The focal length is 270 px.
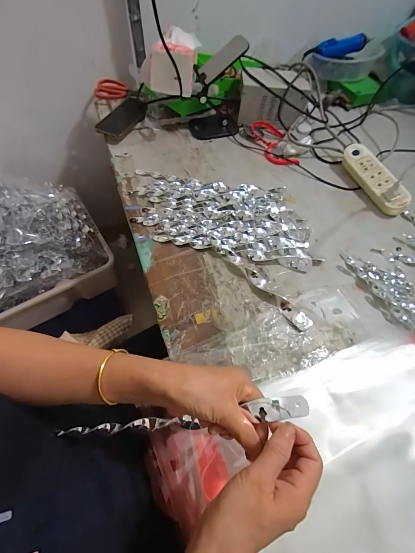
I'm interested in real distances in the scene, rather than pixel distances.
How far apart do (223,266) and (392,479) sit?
370mm

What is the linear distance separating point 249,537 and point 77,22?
39.28 inches

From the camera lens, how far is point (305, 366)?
1.366 feet

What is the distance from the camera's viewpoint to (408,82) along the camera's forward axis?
740 mm

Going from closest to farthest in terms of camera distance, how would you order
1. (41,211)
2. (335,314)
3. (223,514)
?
(223,514), (335,314), (41,211)

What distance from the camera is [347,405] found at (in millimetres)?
378

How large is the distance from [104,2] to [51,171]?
1.844ft

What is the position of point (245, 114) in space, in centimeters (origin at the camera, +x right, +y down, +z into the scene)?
(9.5, -40.6, 68.8)

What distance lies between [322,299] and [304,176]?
1.022 ft

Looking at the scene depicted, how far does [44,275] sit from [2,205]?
0.189m

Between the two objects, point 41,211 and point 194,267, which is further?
point 41,211

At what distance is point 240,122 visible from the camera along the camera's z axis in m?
0.703

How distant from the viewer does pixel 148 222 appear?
0.547 meters

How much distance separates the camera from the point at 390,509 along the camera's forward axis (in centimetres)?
31.4

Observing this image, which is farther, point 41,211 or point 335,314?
point 41,211

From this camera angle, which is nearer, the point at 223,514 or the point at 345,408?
the point at 223,514

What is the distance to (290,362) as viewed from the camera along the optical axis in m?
0.420

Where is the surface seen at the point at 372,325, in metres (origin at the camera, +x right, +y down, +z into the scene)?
(0.272, 0.081, 0.452)

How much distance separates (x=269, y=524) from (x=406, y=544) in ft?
0.708

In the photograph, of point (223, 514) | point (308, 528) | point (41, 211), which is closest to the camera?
point (223, 514)

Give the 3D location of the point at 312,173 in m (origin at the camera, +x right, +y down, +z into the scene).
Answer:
(0.244, -0.239, 0.638)

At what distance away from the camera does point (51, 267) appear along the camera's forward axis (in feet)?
2.424

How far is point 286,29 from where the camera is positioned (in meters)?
0.782
